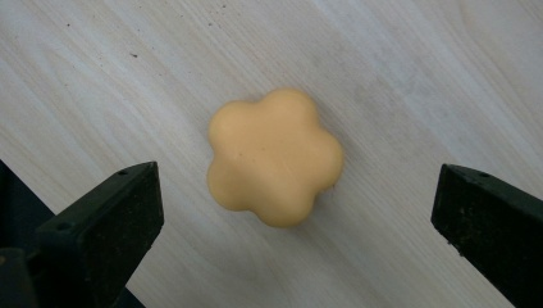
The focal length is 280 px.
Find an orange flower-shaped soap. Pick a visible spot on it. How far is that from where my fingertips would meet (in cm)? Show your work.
Where the fingertips would meet: pixel (293, 170), depth ≈ 11.2 cm
Orange flower-shaped soap: pixel (278, 161), depth ≈ 12.0 cm
Forward = object depth − fingertip depth = 12.0 − 11.2 = 0.8 cm
Right of the fingertips ≈ -0.6 cm
Down from the fingertips ≈ -0.3 cm
Straight-line distance = √(forward² + right² + down²) = √(0.8² + (-0.6)² + (-0.3)²) = 1.0 cm
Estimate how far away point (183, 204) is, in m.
0.16
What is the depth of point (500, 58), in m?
0.15
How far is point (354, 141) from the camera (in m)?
0.15
